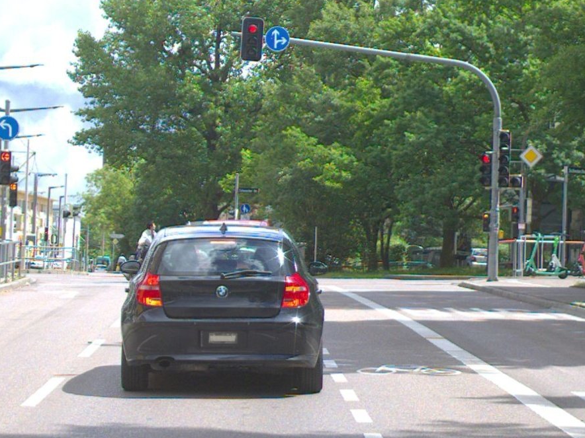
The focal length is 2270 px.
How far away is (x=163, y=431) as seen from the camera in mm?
15713

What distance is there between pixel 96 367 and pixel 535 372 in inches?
169

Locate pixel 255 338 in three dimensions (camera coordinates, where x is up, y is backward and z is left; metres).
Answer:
(-0.96, -18.40, 0.30)

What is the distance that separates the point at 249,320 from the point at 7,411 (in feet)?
7.41

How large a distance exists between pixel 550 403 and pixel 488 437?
9.71 ft

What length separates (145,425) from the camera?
16264 millimetres

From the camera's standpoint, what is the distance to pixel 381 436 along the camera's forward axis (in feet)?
51.4

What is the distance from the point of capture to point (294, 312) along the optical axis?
60.5 ft

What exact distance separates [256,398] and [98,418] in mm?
2315

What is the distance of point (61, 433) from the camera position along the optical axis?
15.6 m

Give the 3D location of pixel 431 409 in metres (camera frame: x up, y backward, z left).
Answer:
(-1.49, -17.84, -1.09)

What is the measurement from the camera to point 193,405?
1792 centimetres

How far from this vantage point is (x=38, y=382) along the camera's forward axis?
788 inches

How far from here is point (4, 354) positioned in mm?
23805

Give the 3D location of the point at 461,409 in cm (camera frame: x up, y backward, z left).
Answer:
(-149, -1784, -133)

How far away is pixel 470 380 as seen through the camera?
20.9 meters
